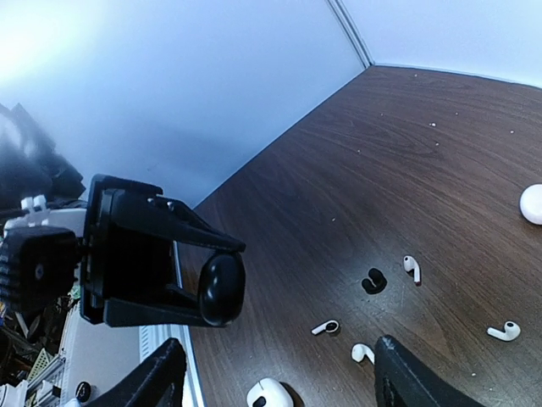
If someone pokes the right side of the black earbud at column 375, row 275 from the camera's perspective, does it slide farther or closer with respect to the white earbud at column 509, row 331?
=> farther
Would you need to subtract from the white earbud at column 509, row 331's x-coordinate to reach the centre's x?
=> yes
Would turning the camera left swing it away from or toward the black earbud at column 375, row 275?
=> away from
